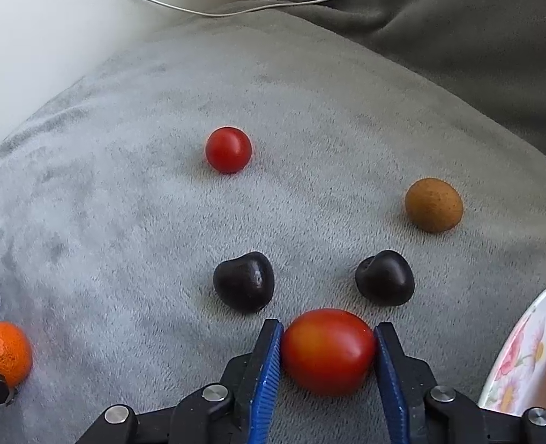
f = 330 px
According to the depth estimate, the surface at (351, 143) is 18cm from the camera.
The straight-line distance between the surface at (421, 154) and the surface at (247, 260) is 11cm.
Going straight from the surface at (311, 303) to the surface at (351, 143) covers 9cm.
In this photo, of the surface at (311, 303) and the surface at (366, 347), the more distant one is the surface at (311, 303).
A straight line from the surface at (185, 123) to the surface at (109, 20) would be 20cm long.
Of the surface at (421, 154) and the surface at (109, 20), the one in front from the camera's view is the surface at (421, 154).
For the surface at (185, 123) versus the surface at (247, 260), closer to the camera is the surface at (247, 260).
